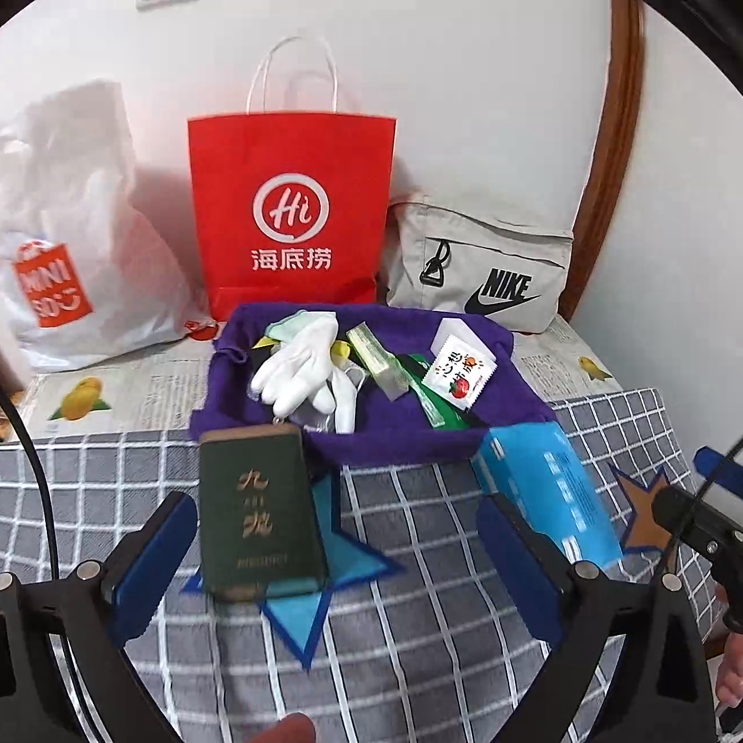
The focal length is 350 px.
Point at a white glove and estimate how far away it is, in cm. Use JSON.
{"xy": [296, 372], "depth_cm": 30.8}
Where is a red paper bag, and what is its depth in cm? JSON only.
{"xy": [290, 189], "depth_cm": 33.8}
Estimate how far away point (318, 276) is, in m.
0.424
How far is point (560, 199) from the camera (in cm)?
52.9
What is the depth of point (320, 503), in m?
0.288
